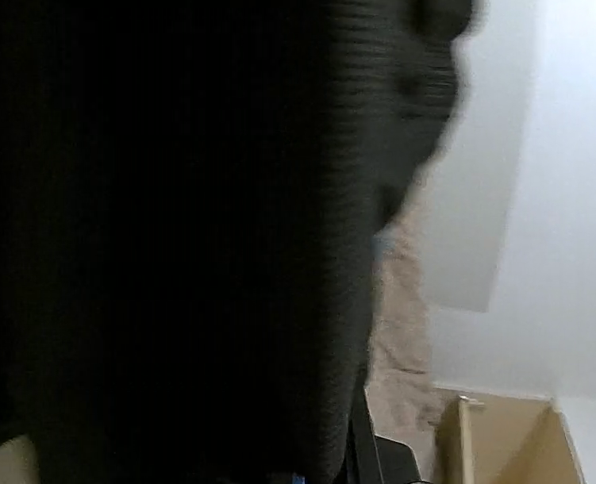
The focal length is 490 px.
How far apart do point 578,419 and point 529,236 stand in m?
0.460

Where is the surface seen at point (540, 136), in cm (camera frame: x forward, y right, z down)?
(86.6, 47.2, -21.3)

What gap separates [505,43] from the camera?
823 mm

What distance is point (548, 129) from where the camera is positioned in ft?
2.816

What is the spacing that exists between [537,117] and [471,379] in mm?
605

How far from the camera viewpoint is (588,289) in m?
0.936

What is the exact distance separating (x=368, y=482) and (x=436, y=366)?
3.436ft

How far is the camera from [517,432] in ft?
3.415

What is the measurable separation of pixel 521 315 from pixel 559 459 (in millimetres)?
334

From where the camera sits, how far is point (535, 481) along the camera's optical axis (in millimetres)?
953

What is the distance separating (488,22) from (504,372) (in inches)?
30.07

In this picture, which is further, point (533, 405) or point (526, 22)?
point (533, 405)

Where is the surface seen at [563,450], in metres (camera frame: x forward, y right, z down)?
(0.867, 0.563, 0.439)

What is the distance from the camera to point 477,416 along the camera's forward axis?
104.9 cm

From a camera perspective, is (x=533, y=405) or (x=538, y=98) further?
(x=533, y=405)

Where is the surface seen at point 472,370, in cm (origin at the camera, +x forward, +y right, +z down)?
(104.7, 39.9, 29.1)

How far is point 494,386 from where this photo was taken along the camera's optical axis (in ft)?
3.448

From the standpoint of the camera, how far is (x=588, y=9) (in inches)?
30.06

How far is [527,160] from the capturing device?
88.6 centimetres

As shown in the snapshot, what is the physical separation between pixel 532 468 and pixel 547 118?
808 mm
